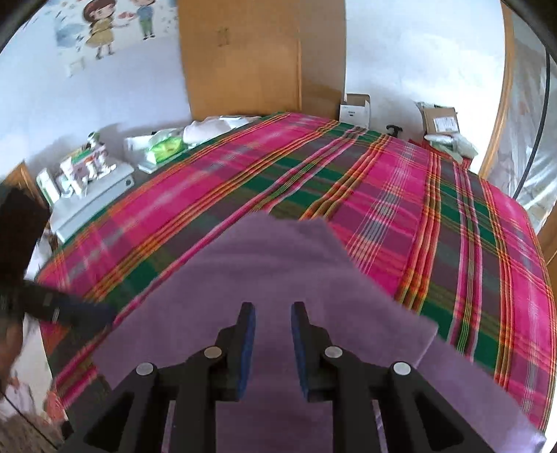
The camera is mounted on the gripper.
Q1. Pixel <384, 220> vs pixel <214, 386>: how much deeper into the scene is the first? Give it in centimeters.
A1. Estimated 20.0 centimeters.

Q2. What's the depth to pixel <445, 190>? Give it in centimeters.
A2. Looks like 31.8 centimeters.

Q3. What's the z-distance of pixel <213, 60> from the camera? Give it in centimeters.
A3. 94.4 centimeters from the camera.

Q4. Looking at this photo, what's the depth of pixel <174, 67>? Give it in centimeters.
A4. It's roughly 105.1 centimeters from the lens.

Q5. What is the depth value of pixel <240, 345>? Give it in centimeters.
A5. Approximately 7.7 centimeters.

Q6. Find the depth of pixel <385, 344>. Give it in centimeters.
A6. Approximately 12.2 centimeters.

